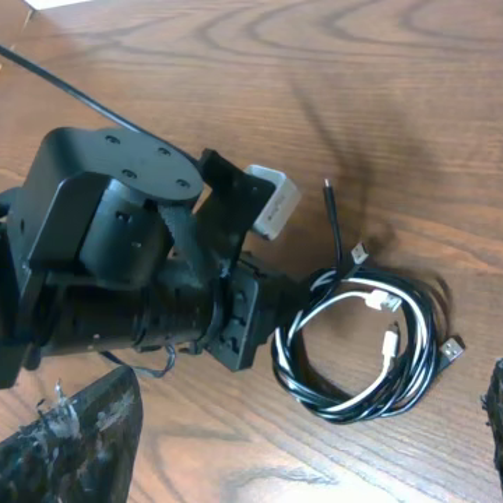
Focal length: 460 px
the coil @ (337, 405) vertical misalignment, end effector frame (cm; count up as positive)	-17.5
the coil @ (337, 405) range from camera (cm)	33.7
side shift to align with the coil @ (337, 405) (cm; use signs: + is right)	2.3
